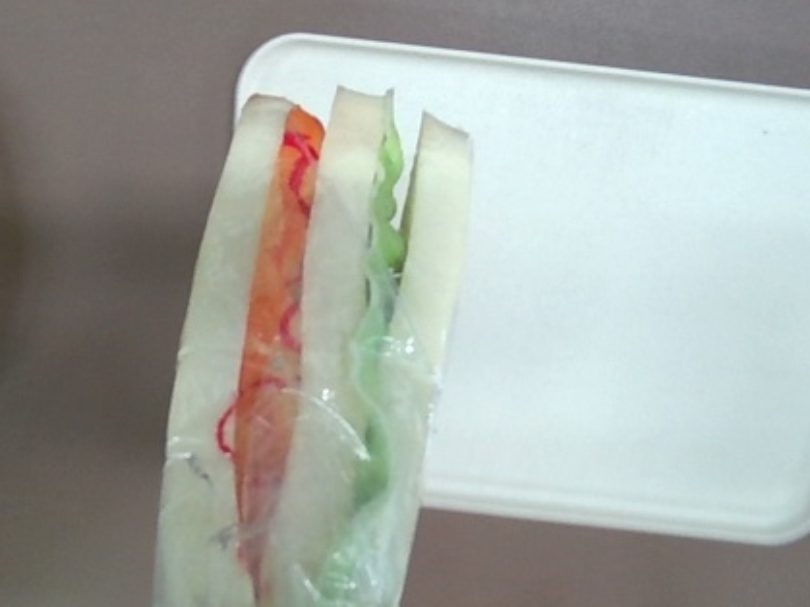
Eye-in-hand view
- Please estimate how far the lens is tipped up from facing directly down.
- Approx. 15 degrees.
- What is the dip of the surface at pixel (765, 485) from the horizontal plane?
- Approx. 1 degree.
